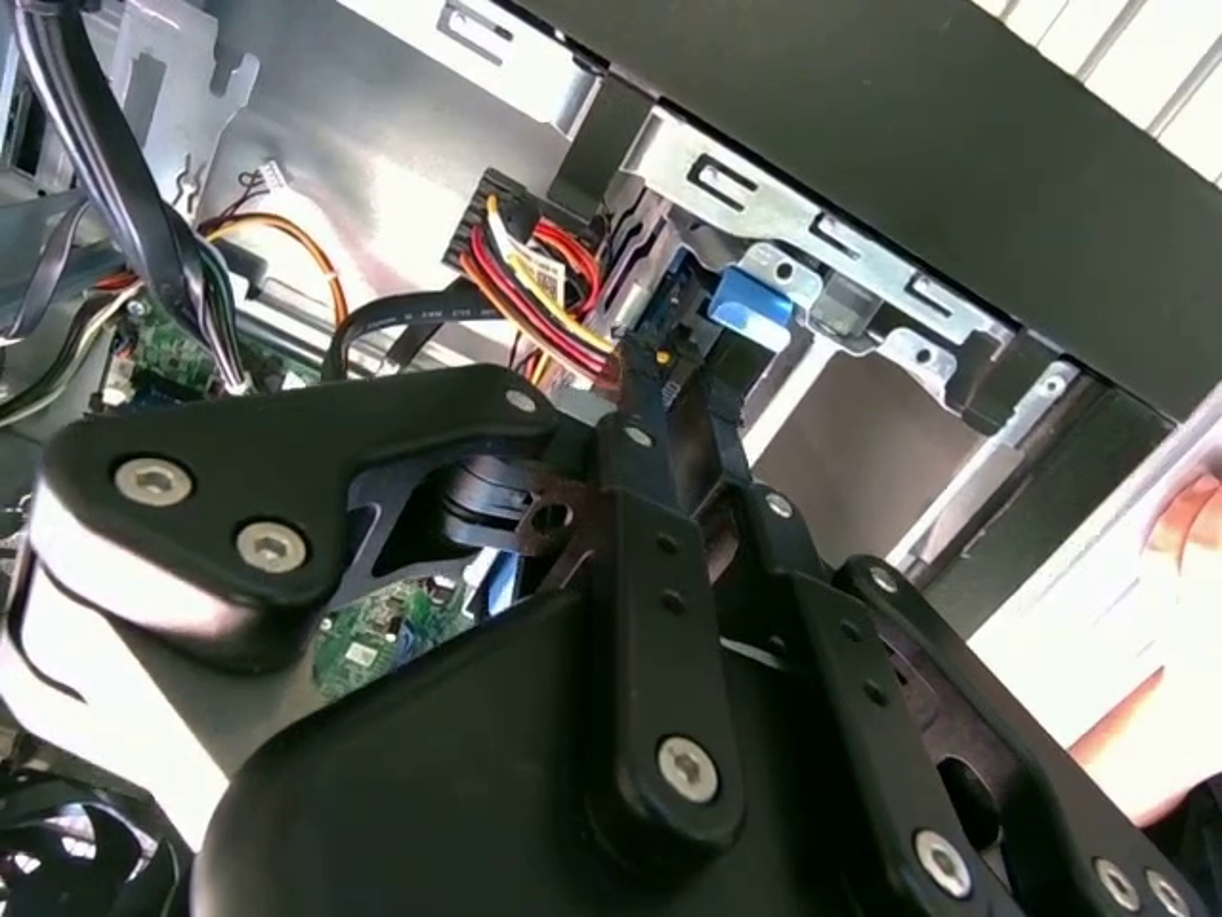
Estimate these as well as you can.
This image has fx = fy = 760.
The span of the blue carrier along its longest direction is 16 millimeters.
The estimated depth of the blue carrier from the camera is 147 millimeters.
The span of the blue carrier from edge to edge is 11 millimeters.
